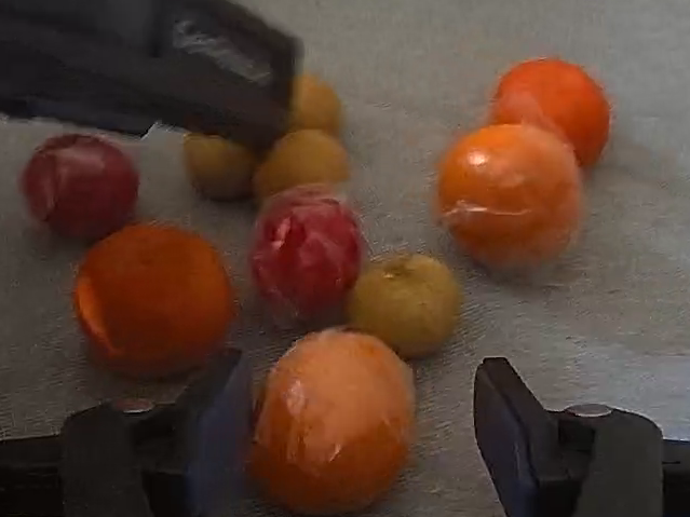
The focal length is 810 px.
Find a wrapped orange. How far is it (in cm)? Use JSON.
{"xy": [334, 421], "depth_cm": 15.9}
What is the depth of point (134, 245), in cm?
18.8
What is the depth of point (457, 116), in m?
0.265
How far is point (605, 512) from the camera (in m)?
0.073
